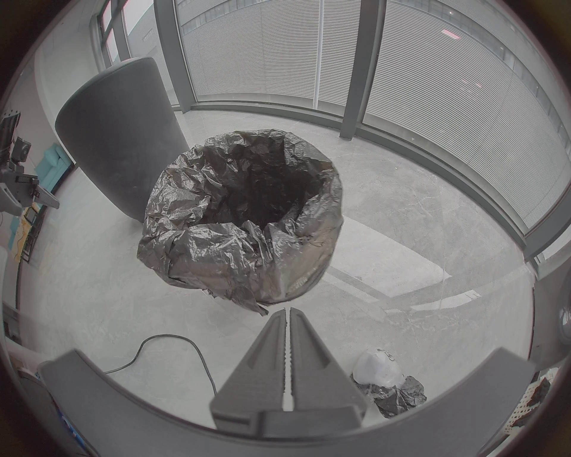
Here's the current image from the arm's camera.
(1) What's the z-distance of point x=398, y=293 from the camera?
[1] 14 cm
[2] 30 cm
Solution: 2
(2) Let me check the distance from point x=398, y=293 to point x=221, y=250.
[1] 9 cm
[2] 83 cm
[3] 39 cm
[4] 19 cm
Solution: 3
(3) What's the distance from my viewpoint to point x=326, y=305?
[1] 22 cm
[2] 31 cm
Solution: 2
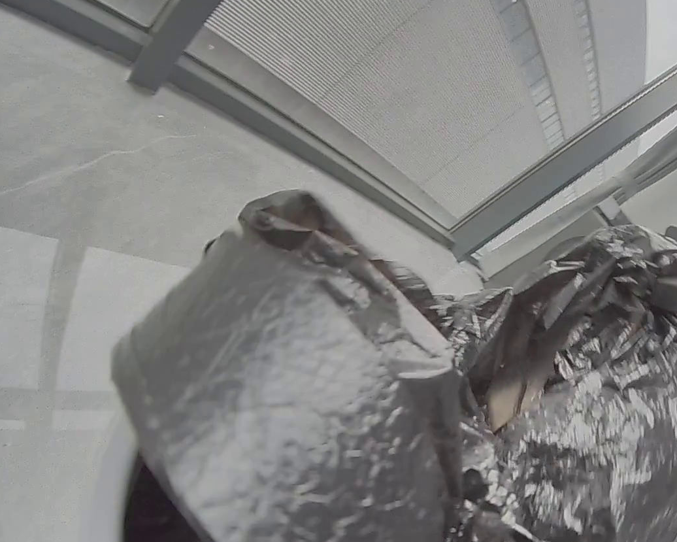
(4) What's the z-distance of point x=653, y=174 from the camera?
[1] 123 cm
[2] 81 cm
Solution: 1
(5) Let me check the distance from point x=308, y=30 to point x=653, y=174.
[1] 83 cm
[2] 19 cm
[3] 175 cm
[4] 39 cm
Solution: 3
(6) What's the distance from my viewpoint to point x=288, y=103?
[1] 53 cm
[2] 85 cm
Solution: 2
